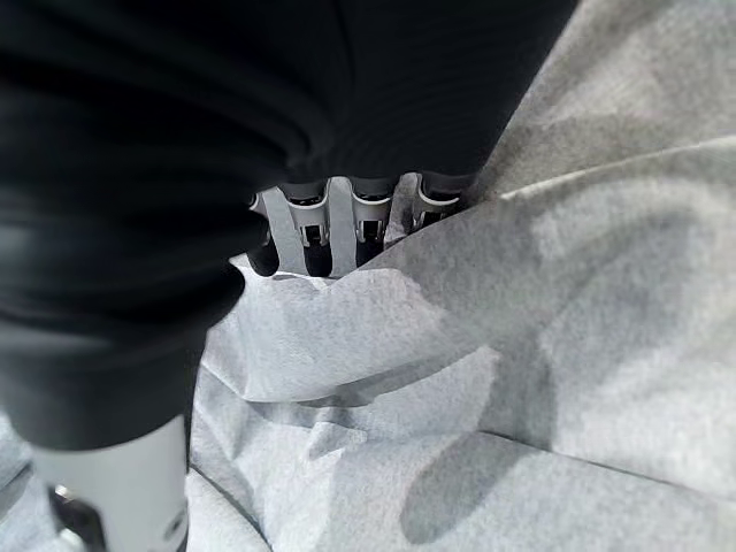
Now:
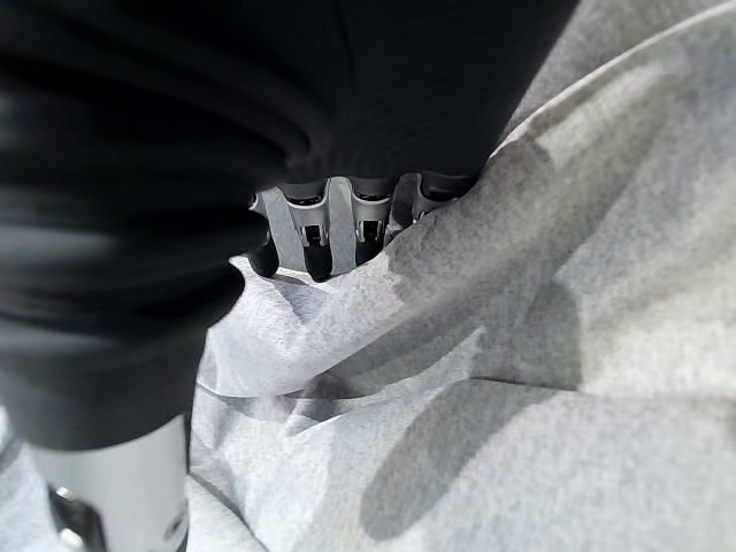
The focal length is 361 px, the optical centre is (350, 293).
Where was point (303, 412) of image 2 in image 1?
[329, 423]
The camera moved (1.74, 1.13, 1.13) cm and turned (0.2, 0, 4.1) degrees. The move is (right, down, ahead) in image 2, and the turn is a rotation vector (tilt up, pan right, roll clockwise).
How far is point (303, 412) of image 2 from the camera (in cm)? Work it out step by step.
In image 1: (329, 423)
Lens distortion: small
Without the rotation = (329, 423) rotated by (-0.2, 0, -4.1) degrees = (338, 426)
Shift in x = 338 − 303 = 35 px
Pixels from centre = 338 − 350 = -12 px
Depth = (focal length × move right − pixels from centre × move ahead) / shift = (361 × 1.74 − (-12) × 1.13) / 35 = (628.14 − (-13.56)) / 35 = 641.7 / 35 = 18.3 cm
